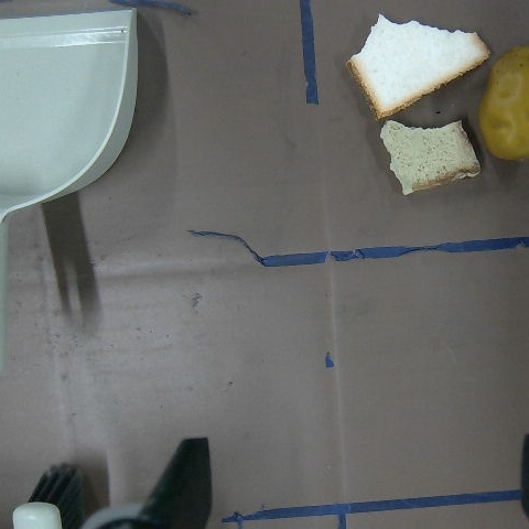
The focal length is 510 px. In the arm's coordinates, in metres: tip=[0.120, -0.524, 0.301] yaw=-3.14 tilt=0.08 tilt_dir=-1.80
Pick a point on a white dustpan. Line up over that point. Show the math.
White dustpan: pixel (53, 82)
Where the gripper would land: (334, 317)
Offset right in the image ≈ -0.239 m
Offset up in the image ≈ 0.211 m
Image right, in the arm's axes = (cos(yaw), sin(yaw)) = (cos(-3.14), sin(-3.14)) = (-1.000, -0.002)
Image up, in the arm's axes = (-sin(yaw), cos(yaw)) = (0.002, -1.000)
Move = offset right × image right + offset up × image up = -0.239 × (-1.000, -0.002) + 0.211 × (0.002, -1.000) = (0.239, -0.211) m
Goal = tip + move = (0.120, -0.524) + (0.239, -0.211) = (0.359, -0.735) m
Length of the move = √(0.239² + (-0.211)²) = 0.319 m
Lined up before the move (within 0.02 m)? 0.319 ≥ 0.02, so no
